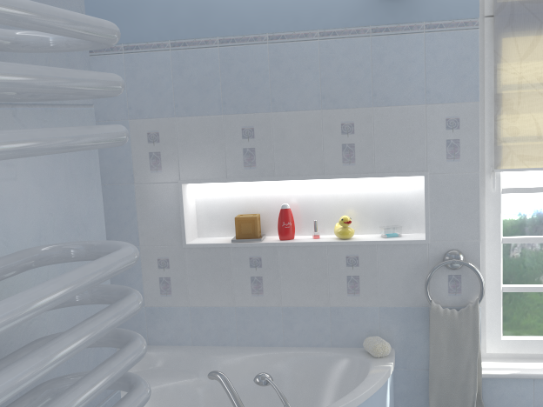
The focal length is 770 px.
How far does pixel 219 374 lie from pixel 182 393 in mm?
860

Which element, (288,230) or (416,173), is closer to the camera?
(416,173)

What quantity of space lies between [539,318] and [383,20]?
171 cm

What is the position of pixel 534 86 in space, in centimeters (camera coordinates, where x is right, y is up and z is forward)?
(128, 57, 377)

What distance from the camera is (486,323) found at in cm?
397

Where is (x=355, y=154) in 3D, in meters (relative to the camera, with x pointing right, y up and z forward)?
(0.42, 0.24, 3.83)

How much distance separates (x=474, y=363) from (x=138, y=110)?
2128mm

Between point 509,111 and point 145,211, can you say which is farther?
point 145,211

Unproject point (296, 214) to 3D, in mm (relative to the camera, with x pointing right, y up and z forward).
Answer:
(133, -59, 4126)

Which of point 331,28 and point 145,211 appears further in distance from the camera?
point 145,211

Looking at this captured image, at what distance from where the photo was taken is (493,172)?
3840mm

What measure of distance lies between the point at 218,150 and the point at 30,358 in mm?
3520

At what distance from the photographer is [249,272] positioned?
4.02 meters

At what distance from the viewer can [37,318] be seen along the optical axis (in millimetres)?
744

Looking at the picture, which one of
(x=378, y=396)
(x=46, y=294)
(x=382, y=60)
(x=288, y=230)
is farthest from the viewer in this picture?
(x=288, y=230)

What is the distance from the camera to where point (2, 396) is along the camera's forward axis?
44 centimetres

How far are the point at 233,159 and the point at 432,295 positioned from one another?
1216mm

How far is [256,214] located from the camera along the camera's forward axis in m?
4.12

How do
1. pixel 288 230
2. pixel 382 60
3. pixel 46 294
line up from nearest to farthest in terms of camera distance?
pixel 46 294 < pixel 382 60 < pixel 288 230

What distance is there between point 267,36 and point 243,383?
68.3 inches

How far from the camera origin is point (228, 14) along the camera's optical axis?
388cm

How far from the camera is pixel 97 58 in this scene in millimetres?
4060

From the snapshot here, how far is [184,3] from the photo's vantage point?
3.93 metres
